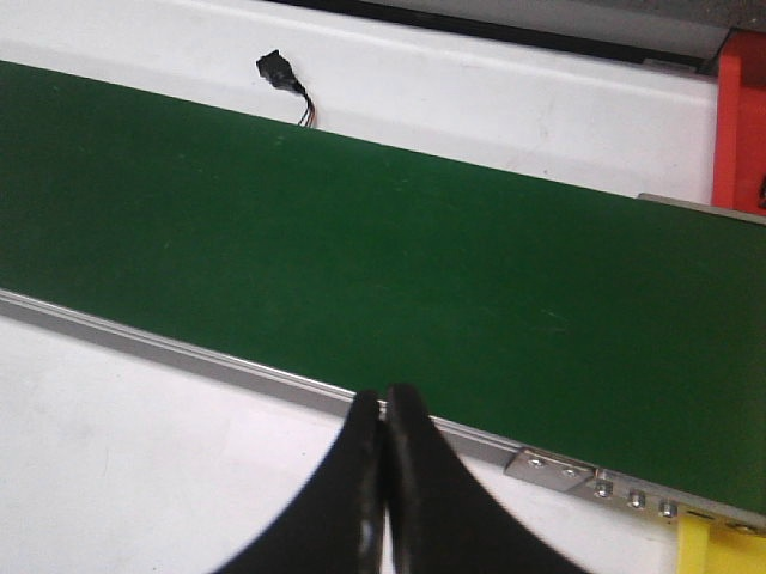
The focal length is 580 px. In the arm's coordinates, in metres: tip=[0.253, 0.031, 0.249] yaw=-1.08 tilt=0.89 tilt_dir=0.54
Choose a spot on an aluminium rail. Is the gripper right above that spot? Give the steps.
Aluminium rail: pixel (217, 359)
Where the gripper would land: (415, 533)
Offset right in the image ≈ -0.094 m
Offset up in the image ≈ 0.082 m
Image right, in the arm's axes = (cos(yaw), sin(yaw)) = (cos(-1.08), sin(-1.08)) = (0.471, -0.882)
Image up, in the arm's axes = (-sin(yaw), cos(yaw)) = (0.882, 0.471)
Move = offset right · image right + offset up · image up = -0.094 · (0.471, -0.882) + 0.082 · (0.882, 0.471) = (0.028, 0.122) m
Target = tip + move = (0.253, 0.031) + (0.028, 0.122) = (0.281, 0.153) m
Length of the move = √(0.028² + 0.122²) = 0.125 m
Lined up (within 0.02 m)? 0.125 ≥ 0.02, so no
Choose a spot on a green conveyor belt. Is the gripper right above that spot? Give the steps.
Green conveyor belt: pixel (360, 239)
Where the gripper would land: (415, 533)
Offset right in the image ≈ -0.022 m
Offset up in the image ≈ 0.144 m
Image right, in the arm's axes = (cos(yaw), sin(yaw)) = (cos(-1.08), sin(-1.08)) = (0.471, -0.882)
Image up, in the arm's axes = (-sin(yaw), cos(yaw)) = (0.882, 0.471)
Move = offset right · image right + offset up · image up = -0.022 · (0.471, -0.882) + 0.144 · (0.882, 0.471) = (0.117, 0.087) m
Target = tip + move = (0.253, 0.031) + (0.117, 0.087) = (0.370, 0.118) m
Length of the move = √(0.117² + 0.087²) = 0.146 m
Lined up (within 0.02 m)? 0.146 ≥ 0.02, so no
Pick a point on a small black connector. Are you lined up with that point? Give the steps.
Small black connector: pixel (277, 68)
Where the gripper would land: (415, 533)
Offset right in the image ≈ -0.089 m
Offset up in the image ≈ 0.332 m
Image right, in the arm's axes = (cos(yaw), sin(yaw)) = (cos(-1.08), sin(-1.08)) = (0.471, -0.882)
Image up, in the arm's axes = (-sin(yaw), cos(yaw)) = (0.882, 0.471)
Move = offset right · image right + offset up · image up = -0.089 · (0.471, -0.882) + 0.332 · (0.882, 0.471) = (0.251, 0.235) m
Target = tip + move = (0.253, 0.031) + (0.251, 0.235) = (0.504, 0.266) m
Length of the move = √(0.251² + 0.235²) = 0.344 m
Lined up (within 0.02 m)? 0.344 ≥ 0.02, so no
